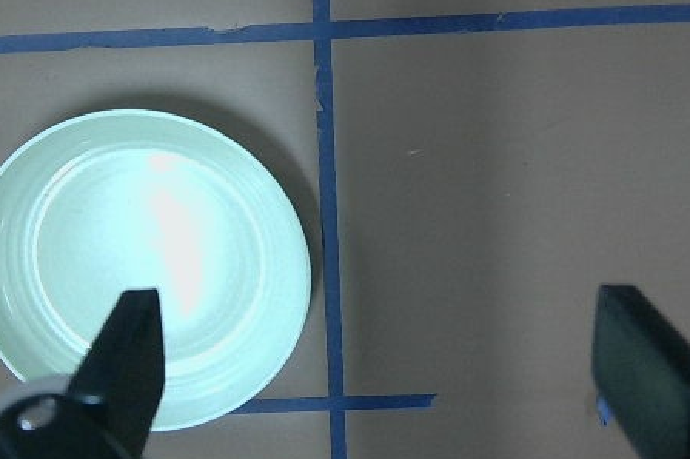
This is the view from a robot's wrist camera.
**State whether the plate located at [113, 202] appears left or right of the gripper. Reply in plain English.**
Measured against the claw, the plate located at [113, 202] lies left.

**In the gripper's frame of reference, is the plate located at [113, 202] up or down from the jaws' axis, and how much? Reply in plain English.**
For the arm to point straight at the plate located at [113, 202], its up/down shift in the tool frame is 5.7 centimeters down.

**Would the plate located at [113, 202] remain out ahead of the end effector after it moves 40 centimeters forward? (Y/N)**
N

